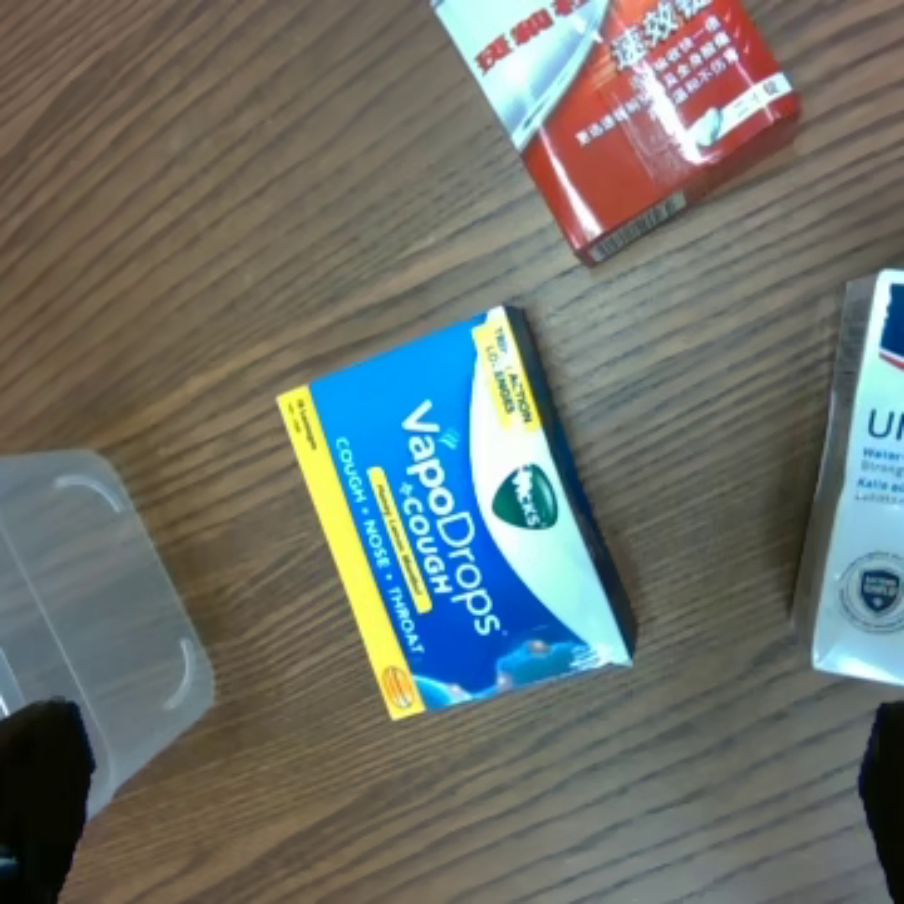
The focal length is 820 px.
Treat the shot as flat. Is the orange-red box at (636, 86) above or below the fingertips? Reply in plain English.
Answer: The orange-red box at (636, 86) appears above the fingertips in the shot.
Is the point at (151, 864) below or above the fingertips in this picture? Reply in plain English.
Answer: In the picture, the point at (151, 864) is below the fingertips.
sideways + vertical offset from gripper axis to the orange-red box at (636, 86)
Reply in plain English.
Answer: Just 4.6cm to the right and 6.9cm up.
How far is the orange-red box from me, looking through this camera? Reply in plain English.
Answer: 22.1cm.
